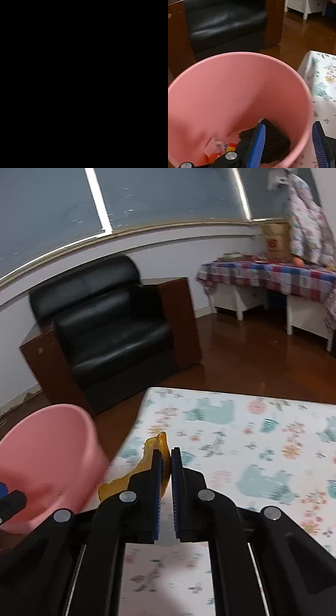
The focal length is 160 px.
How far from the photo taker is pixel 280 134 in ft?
1.004

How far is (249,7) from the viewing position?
3.524ft

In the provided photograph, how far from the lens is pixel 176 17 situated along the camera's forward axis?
723 mm

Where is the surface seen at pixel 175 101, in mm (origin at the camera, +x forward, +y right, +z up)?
(241, -132, -28)

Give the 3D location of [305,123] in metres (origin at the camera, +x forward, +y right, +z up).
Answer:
(0.179, 0.065, -0.049)

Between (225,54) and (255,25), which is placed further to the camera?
(255,25)

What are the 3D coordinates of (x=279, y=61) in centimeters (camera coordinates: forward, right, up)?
(25.7, 4.5, 3.8)

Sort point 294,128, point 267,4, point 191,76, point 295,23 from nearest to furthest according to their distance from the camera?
1. point 294,128
2. point 191,76
3. point 267,4
4. point 295,23

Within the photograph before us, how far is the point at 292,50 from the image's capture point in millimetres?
1248

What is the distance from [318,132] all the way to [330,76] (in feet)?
0.712

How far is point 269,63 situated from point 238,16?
824mm

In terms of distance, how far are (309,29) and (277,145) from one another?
1.580 metres

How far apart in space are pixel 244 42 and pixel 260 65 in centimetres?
84.9

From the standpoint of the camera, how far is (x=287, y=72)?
244 millimetres

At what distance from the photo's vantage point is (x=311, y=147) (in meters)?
0.178

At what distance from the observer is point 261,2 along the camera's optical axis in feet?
3.286

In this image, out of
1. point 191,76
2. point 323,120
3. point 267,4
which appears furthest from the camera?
point 267,4

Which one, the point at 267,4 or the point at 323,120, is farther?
the point at 267,4

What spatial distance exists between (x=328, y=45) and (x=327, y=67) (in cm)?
121.9

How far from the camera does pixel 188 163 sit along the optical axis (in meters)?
0.076

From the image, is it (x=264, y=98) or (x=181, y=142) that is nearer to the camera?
(x=181, y=142)

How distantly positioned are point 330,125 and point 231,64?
20.4 cm

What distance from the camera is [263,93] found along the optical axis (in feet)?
1.045
